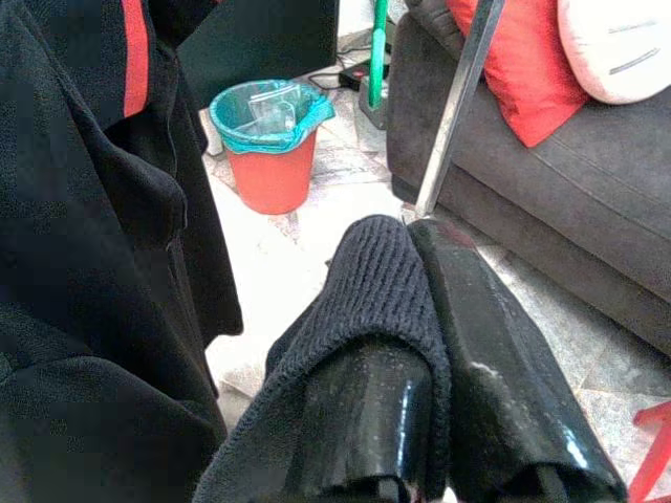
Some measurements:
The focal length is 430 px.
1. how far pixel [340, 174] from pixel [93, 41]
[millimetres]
983 mm.
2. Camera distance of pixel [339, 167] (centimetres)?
118.5 cm.
